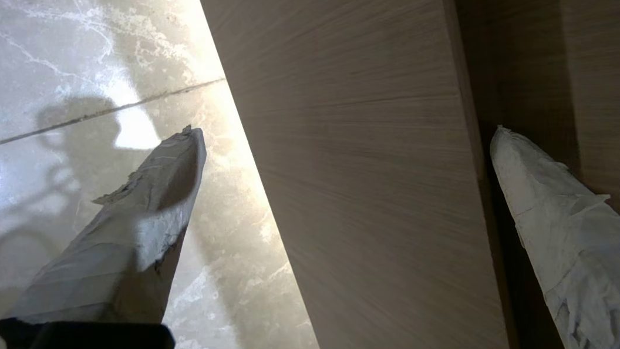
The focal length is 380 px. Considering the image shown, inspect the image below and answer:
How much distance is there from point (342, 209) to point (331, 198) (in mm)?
11

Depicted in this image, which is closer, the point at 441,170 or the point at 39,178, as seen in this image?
the point at 441,170

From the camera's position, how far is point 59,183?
0.474 meters

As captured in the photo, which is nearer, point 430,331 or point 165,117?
point 430,331

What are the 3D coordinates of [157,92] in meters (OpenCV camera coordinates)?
(-0.206, -0.110, 0.511)

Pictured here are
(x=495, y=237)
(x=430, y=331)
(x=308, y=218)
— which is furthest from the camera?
(x=308, y=218)

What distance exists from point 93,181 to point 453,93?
0.497 meters

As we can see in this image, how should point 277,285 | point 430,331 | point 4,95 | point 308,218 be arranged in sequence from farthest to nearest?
point 277,285 → point 4,95 → point 308,218 → point 430,331

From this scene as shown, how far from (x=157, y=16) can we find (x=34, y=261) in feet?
1.134

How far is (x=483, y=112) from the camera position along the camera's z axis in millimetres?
123

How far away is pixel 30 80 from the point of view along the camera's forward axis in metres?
0.450

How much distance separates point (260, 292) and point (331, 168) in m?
0.457

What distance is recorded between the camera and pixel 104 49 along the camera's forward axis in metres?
0.479

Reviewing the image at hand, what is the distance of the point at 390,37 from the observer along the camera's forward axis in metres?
0.126

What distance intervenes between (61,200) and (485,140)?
514 millimetres

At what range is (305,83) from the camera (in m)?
0.192

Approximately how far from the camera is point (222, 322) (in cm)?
58.6

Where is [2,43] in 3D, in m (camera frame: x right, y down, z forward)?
(-0.353, -0.150, 0.435)

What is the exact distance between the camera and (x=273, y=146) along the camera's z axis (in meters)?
0.276

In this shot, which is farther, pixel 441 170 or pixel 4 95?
pixel 4 95

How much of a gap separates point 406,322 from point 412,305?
0.056ft

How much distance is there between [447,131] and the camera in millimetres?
119

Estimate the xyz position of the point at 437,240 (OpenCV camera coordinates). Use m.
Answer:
(0.048, 0.025, 0.143)
